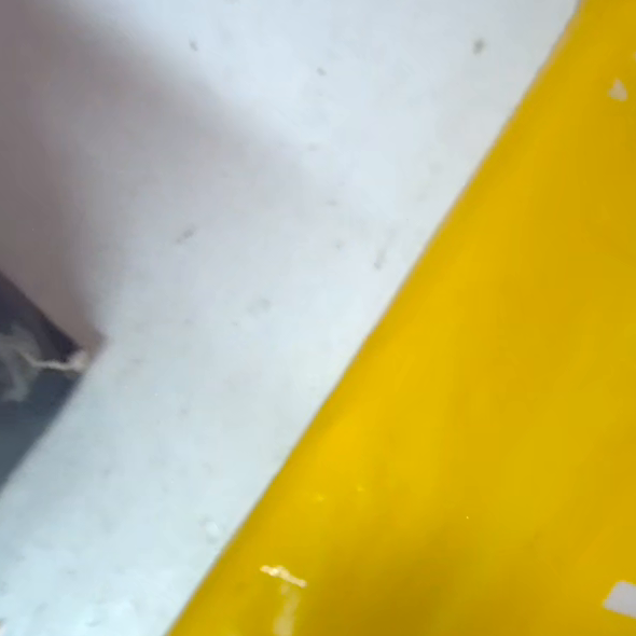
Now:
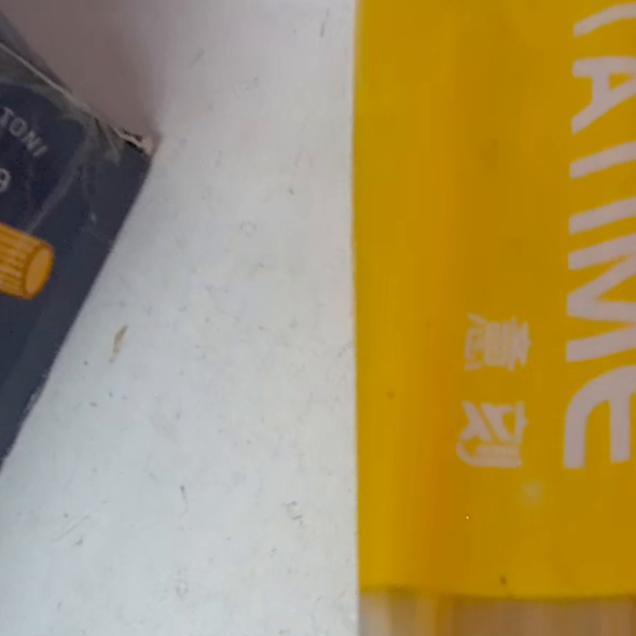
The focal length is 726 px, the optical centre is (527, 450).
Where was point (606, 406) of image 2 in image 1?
moved
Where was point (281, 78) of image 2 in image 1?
[305, 314]
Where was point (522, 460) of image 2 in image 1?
moved
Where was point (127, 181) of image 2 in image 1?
[36, 412]
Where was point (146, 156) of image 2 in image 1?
[73, 375]
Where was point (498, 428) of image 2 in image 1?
moved
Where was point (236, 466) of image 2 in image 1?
out of view
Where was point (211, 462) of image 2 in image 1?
out of view
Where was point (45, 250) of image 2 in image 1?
out of view
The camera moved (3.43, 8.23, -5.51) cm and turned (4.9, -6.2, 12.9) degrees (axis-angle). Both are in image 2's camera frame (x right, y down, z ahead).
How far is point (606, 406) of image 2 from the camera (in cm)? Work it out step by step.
In image 1: it moved, so can't triangulate
Depth by eye: about 9.2 cm
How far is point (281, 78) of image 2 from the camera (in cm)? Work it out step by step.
In image 1: (305, 314)
Lens distortion: small, but non-square pixels can throw off triangulation
Depth by eye: about 17.8 cm
